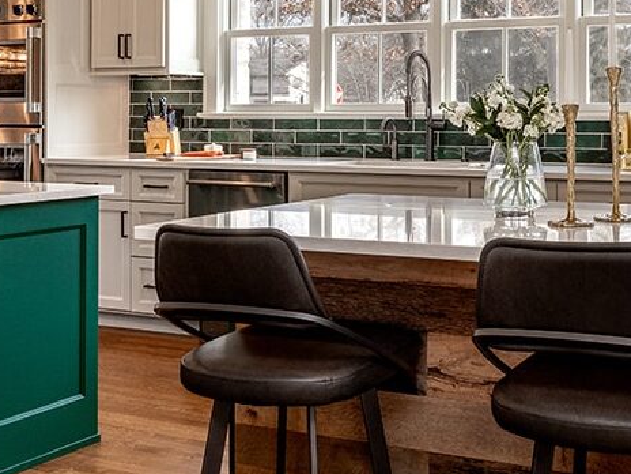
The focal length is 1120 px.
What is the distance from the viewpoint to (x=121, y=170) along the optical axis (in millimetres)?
6081

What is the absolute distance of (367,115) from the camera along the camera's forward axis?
20.4ft

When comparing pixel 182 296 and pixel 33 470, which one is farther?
pixel 33 470

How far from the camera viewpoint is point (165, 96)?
683 cm

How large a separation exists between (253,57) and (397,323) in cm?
432

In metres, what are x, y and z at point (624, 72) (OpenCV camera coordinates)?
(1.52, -0.80, 5.52)

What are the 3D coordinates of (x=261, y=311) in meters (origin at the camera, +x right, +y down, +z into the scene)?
(-0.10, 0.14, 2.11)

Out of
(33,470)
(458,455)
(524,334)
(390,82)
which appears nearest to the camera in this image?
(524,334)

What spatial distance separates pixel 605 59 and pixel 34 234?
10.6 feet

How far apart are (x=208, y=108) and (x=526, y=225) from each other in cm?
430

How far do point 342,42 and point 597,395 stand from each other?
4642mm

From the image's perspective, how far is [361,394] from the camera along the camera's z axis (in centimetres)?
224

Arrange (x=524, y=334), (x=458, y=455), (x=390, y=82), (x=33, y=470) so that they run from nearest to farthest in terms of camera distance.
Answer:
(x=524, y=334)
(x=458, y=455)
(x=33, y=470)
(x=390, y=82)

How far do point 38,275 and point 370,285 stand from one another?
4.79ft

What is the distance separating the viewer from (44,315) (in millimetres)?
3662

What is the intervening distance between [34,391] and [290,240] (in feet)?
6.08

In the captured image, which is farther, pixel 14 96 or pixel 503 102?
pixel 14 96

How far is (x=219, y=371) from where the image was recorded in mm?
2149

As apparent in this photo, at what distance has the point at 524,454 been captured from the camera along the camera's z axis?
2.43 m

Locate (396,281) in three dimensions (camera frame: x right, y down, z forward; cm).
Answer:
(18, 10, 255)

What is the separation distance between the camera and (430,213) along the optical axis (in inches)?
116

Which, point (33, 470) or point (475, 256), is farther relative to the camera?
point (33, 470)

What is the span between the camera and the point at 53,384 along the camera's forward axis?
12.3ft
